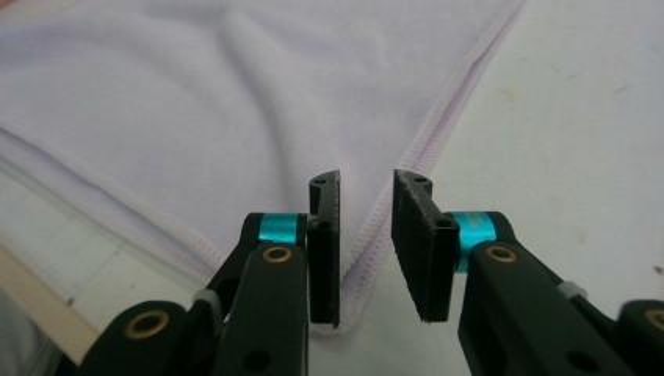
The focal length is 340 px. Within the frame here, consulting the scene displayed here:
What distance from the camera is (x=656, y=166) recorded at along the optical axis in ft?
0.469

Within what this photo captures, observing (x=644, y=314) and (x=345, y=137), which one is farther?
(x=345, y=137)

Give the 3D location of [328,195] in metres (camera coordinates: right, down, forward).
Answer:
(-0.001, 0.002, 0.090)

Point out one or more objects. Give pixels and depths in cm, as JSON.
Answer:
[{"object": "towel", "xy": [194, 101], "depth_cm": 21.3}]

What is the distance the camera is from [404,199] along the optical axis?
0.304 ft

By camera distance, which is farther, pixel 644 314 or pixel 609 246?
pixel 609 246

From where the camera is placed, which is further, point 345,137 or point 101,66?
point 101,66

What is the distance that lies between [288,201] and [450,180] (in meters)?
0.074

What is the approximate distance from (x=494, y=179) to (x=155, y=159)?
174 millimetres

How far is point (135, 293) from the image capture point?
0.468ft

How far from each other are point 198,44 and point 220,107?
8.1 cm

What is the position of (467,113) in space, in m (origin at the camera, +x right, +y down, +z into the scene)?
(0.070, -0.038, 0.175)

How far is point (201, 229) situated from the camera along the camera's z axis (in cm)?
15.7

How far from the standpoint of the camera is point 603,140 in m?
0.155

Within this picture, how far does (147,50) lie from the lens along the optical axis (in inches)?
10.17

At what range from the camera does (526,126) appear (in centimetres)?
16.5

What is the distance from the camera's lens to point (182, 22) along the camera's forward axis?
10.69 inches

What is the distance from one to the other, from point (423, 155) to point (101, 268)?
6.18 inches
